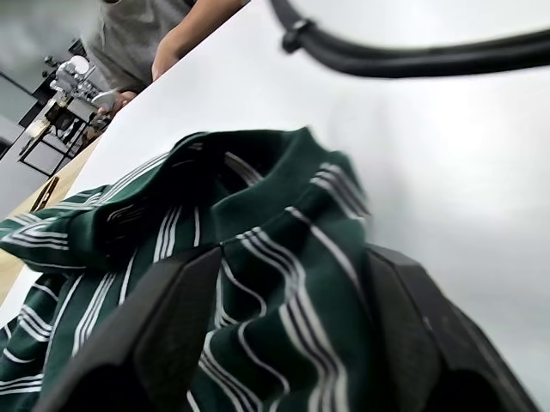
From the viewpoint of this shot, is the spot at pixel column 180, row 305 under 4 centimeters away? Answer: No.
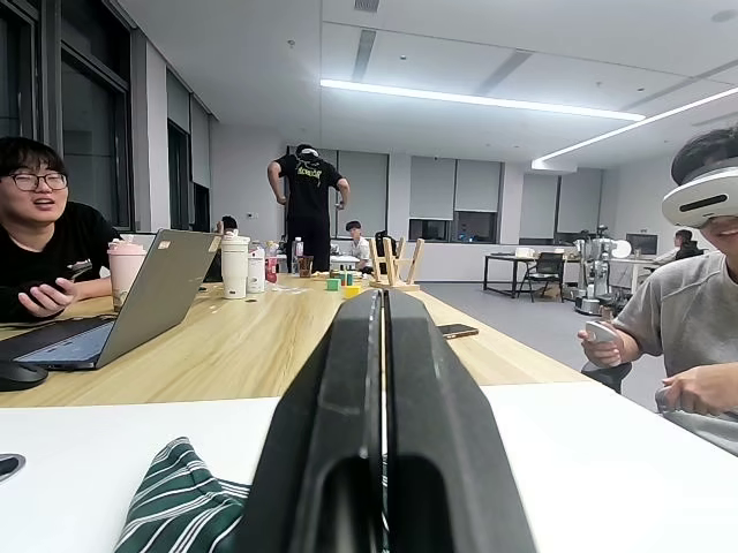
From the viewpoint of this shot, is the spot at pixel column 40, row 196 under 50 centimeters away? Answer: No.
